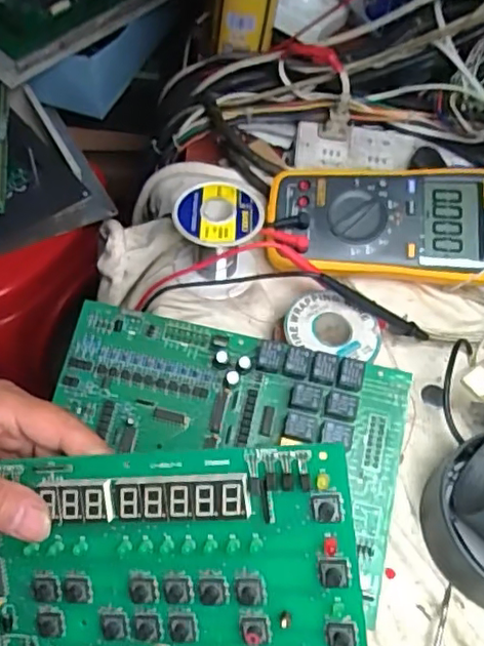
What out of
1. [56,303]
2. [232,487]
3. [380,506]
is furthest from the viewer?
[56,303]

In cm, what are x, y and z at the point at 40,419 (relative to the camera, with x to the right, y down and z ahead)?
(-10.4, 5.0, 31.2)

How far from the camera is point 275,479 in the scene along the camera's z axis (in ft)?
0.94

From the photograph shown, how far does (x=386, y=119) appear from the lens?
581 millimetres

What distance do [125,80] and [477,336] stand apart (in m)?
0.56

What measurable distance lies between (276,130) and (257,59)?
7.0 centimetres

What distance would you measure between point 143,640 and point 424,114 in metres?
0.49

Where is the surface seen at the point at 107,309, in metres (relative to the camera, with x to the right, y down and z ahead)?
(-0.094, -0.010, 0.427)

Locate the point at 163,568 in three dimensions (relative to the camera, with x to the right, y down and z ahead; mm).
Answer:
(-39, 121, 302)

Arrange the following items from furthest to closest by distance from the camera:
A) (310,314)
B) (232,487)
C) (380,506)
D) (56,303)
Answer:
(56,303) > (310,314) > (380,506) > (232,487)

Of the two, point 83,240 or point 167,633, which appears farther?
point 83,240

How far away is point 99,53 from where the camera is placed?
2.548ft

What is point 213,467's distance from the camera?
29.2 cm

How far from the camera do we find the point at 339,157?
22.69 inches

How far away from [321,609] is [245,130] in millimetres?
439

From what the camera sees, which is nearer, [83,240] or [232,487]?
[232,487]

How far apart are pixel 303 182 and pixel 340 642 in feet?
1.08

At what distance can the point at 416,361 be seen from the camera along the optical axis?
0.48m

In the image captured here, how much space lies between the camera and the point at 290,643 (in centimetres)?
29.3

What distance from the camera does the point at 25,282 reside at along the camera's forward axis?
722 millimetres

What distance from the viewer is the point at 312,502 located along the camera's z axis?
0.935ft

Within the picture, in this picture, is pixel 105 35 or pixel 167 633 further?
pixel 105 35

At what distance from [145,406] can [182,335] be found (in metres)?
0.06
